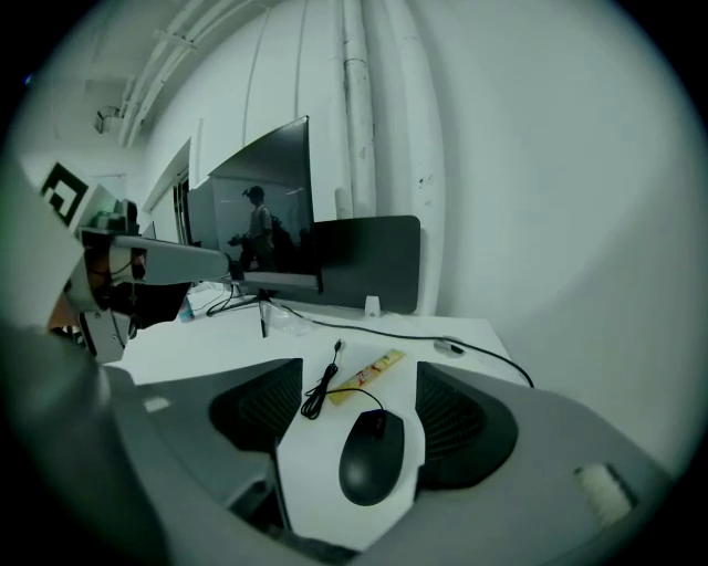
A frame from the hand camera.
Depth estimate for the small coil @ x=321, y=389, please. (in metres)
0.221
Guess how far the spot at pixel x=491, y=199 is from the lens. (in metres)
0.360
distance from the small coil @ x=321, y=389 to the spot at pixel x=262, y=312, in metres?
0.334
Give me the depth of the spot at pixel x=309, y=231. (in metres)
0.301
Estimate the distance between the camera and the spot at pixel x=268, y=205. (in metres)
0.314
